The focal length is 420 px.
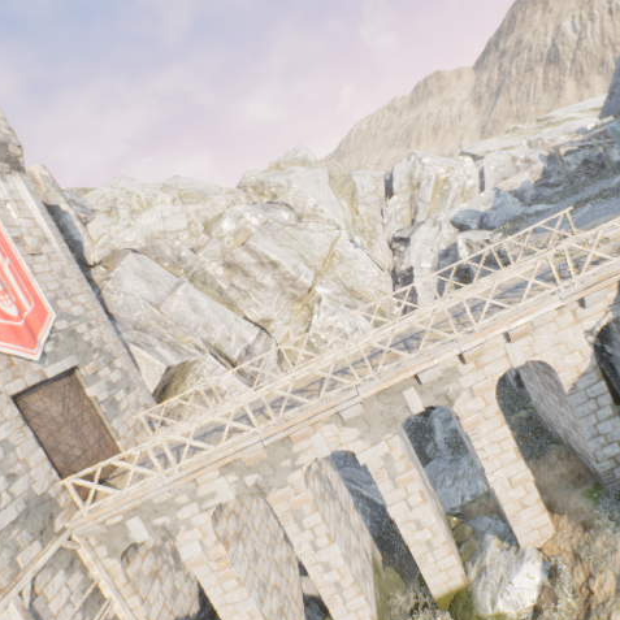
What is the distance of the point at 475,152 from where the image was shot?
41.3 metres

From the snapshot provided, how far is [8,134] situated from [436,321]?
1806 cm

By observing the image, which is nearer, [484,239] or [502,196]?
[484,239]

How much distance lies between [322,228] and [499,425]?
68.5ft

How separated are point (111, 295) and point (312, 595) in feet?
54.4

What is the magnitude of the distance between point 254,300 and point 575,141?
72.3ft

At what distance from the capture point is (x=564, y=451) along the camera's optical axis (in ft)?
45.6

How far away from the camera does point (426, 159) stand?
32.2 meters

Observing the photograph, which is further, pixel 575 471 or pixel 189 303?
pixel 189 303

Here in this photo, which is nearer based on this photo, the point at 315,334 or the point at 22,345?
the point at 22,345

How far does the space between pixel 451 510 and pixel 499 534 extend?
8.59ft

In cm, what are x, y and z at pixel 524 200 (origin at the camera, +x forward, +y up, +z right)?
(2842, 802, 1574)

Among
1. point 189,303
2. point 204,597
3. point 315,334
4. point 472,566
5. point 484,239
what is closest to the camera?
point 472,566

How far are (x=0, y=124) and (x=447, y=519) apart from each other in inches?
907

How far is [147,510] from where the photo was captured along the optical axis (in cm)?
1298

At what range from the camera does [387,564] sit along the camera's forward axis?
1650cm

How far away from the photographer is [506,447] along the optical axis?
38.6ft

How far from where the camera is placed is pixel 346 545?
13.6m

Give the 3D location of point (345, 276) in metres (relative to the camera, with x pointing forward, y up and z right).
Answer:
(28.83, 2.47, 2.60)

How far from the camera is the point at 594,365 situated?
11.1m

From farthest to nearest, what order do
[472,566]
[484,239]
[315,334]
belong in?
[315,334], [484,239], [472,566]

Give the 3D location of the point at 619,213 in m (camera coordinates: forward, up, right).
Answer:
(15.30, 3.88, 12.46)

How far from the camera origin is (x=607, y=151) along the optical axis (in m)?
24.7
